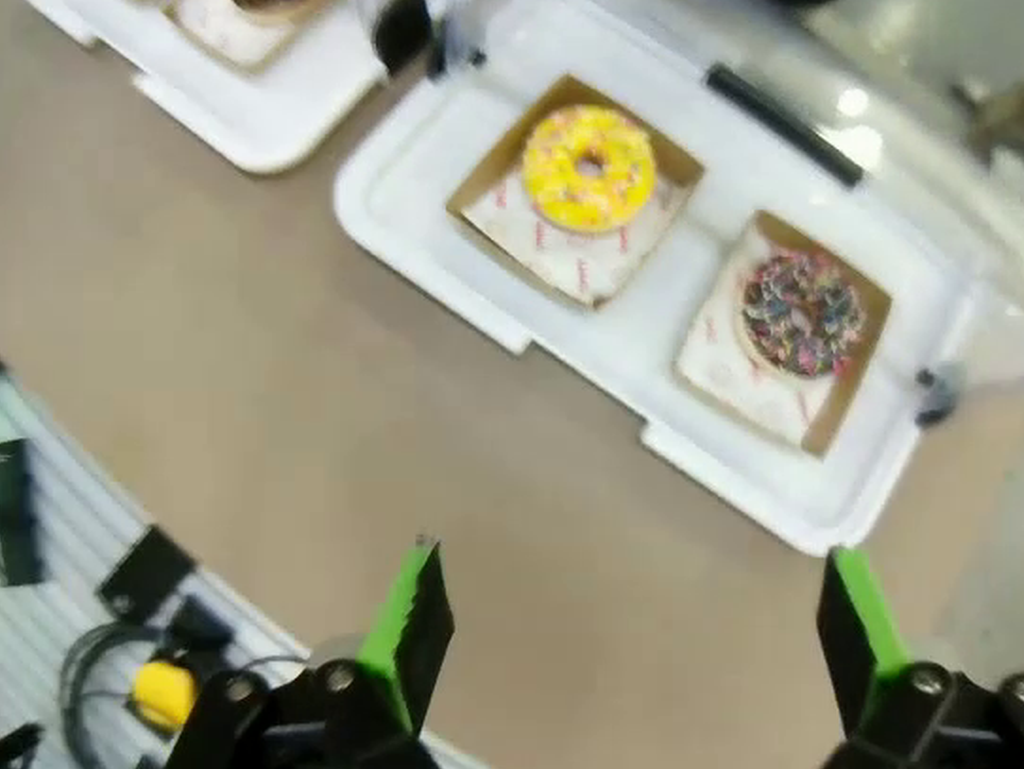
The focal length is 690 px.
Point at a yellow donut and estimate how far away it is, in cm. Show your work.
Location: (586, 161)
Endpoints: (524, 170), (654, 170)
Size in pixels = 654 − 524 = 130 px
Actual size ≈ 9.2 cm
Distance from the camera = focal length × actual size ÷ size in pixels = 690 × 9.2 ÷ 130 = 48.8 cm
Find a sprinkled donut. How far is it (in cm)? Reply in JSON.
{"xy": [800, 312], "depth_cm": 46.5}
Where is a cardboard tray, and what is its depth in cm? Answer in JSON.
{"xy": [318, 2], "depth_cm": 46.5}
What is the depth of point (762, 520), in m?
0.46
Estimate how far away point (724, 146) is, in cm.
51.6
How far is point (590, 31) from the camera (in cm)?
51.4
